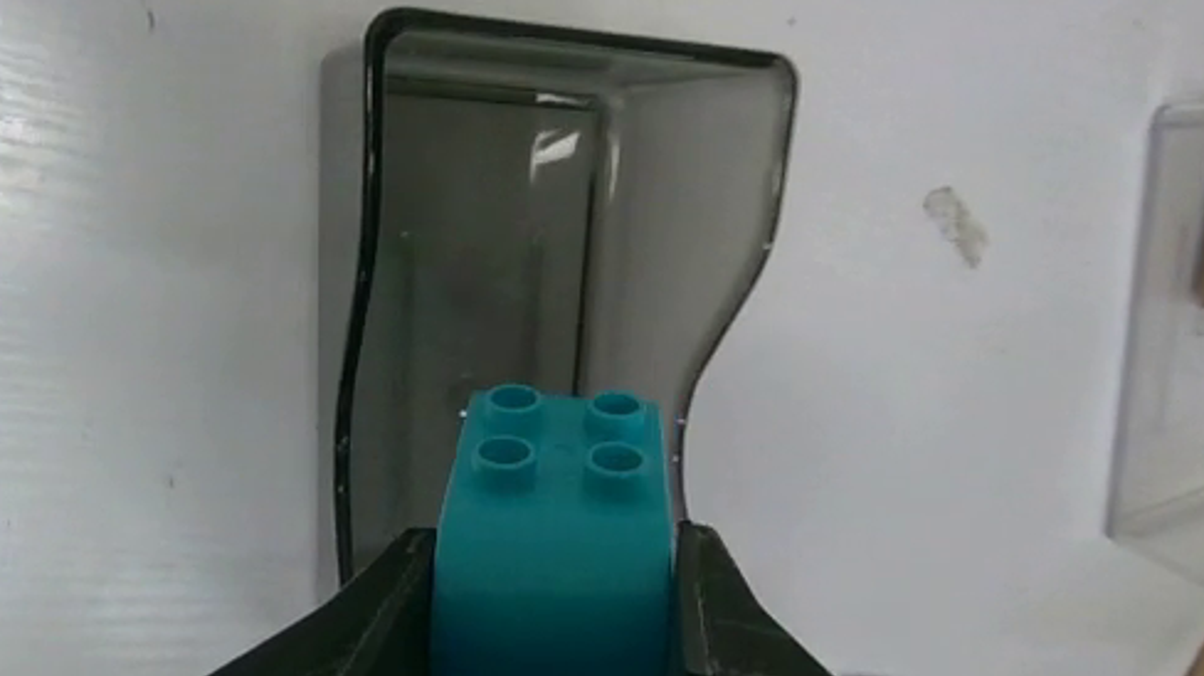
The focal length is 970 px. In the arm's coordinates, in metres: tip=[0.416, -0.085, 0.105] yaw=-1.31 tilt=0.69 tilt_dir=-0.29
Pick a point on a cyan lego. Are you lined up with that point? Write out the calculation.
Cyan lego: pixel (558, 526)
Where the gripper would land if lowered vertically: (515, 556)
Offset right in the picture ≈ 0.002 m
Offset up in the picture ≈ 0.010 m
Picture right, in the arm's axes = (cos(yaw), sin(yaw)) = (cos(-1.31), sin(-1.31)) = (0.258, -0.966)
Picture up, in the arm's axes = (-sin(yaw), cos(yaw)) = (0.966, 0.258)
Move = offset right × picture right + offset up × picture up = 0.002 × (0.258, -0.966) + 0.010 × (0.966, 0.258) = (0.010, 0.001) m
Goal = tip + move = (0.416, -0.085) + (0.010, 0.001) = (0.426, -0.084) m
Distance to move = √(0.010² + 0.001²) = 0.010 m
Lined up (within 0.02 m)? 0.010 < 0.02, so yes
